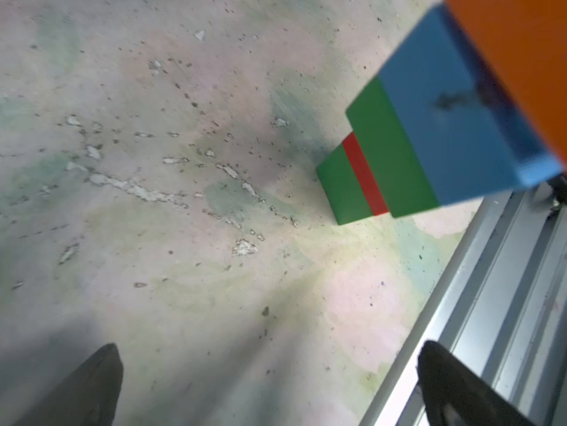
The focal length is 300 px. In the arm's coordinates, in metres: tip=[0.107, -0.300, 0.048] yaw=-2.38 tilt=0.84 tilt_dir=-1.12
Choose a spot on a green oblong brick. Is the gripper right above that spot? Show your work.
Green oblong brick: at (337, 175)
Going straight down, the gripper lands at: (241, 330)
Offset right in the image ≈ 0.040 m
Offset up in the image ≈ 0.062 m
Image right, in the arm's axes = (cos(yaw), sin(yaw)) = (cos(-2.38), sin(-2.38)) = (-0.724, -0.690)
Image up, in the arm's axes = (-sin(yaw), cos(yaw)) = (0.690, -0.724)
Move = offset right · image right + offset up · image up = 0.040 · (-0.724, -0.690) + 0.062 · (0.690, -0.724) = (0.014, -0.072) m
Target = tip + move = (0.107, -0.300) + (0.014, -0.072) = (0.121, -0.372) m
Distance to move = √(0.014² + (-0.072)²) = 0.073 m
Lined up (within 0.02 m)? 0.073 ≥ 0.02, so no
